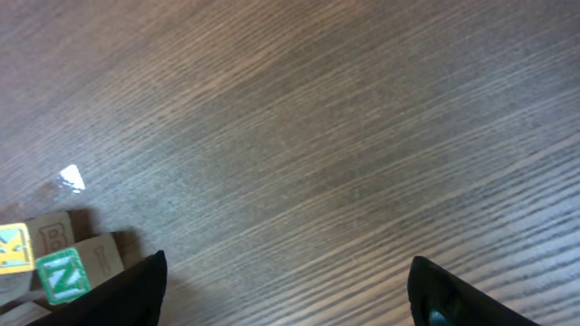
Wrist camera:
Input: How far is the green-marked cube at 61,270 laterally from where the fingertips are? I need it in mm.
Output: Left 133 mm
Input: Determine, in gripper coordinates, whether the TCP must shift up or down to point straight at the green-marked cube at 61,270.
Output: Down
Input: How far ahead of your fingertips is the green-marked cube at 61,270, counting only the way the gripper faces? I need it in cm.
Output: 5.7 cm
